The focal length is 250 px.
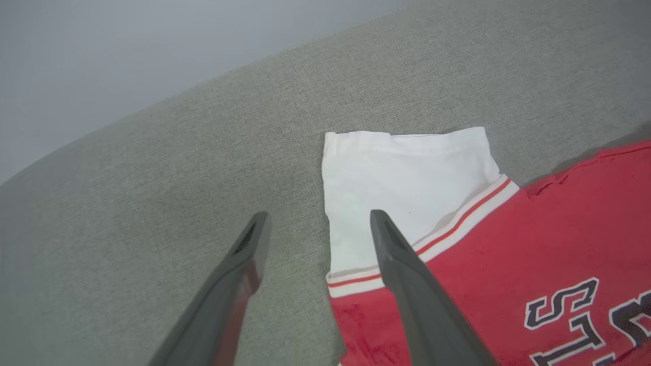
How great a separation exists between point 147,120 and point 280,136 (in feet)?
0.46

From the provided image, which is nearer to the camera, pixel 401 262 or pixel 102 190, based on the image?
pixel 401 262

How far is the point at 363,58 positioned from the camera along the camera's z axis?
0.24 m

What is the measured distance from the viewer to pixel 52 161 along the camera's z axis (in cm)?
24.0

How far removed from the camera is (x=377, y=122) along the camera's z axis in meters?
0.22

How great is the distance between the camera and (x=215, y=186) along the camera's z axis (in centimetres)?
21.8

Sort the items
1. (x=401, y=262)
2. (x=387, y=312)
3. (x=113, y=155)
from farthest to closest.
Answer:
(x=113, y=155) > (x=387, y=312) > (x=401, y=262)

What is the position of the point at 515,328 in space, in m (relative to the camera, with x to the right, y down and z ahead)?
(0.150, 0.106, 0.189)

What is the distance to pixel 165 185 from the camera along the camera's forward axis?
22.2 centimetres

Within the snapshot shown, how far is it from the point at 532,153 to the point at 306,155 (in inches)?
7.90

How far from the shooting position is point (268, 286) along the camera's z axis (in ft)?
0.65

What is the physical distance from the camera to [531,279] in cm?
19.4

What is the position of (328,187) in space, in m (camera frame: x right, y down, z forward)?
(0.003, -0.005, 0.205)

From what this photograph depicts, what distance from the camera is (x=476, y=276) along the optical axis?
0.19 m

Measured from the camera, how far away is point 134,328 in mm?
198

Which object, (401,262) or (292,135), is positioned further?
(292,135)

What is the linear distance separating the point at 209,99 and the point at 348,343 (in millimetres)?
252

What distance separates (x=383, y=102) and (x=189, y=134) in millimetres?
185

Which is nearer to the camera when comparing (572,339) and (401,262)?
(401,262)

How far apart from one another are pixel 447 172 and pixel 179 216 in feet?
0.76

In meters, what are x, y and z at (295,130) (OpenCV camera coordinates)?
(-0.028, -0.058, 0.226)

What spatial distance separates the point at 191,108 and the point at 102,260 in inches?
6.31

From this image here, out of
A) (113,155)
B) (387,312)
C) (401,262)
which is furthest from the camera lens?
(113,155)
